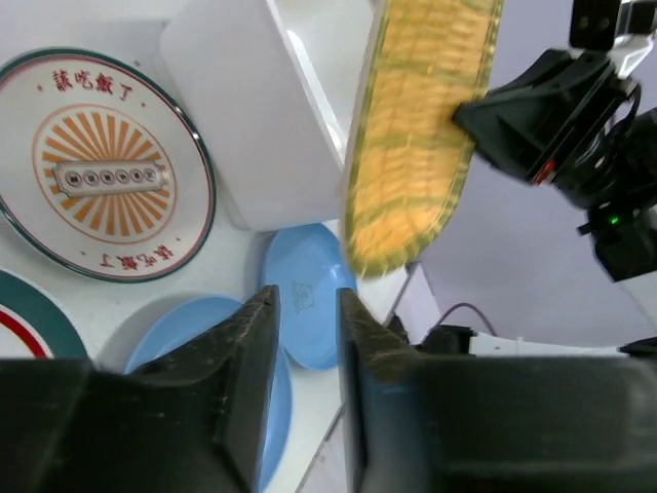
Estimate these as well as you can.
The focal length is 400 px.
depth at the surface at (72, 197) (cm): 31.9
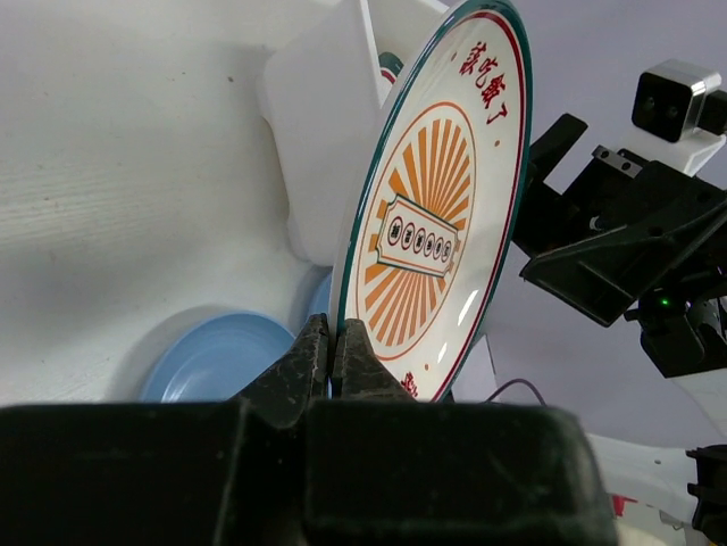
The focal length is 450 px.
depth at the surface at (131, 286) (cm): 35.5
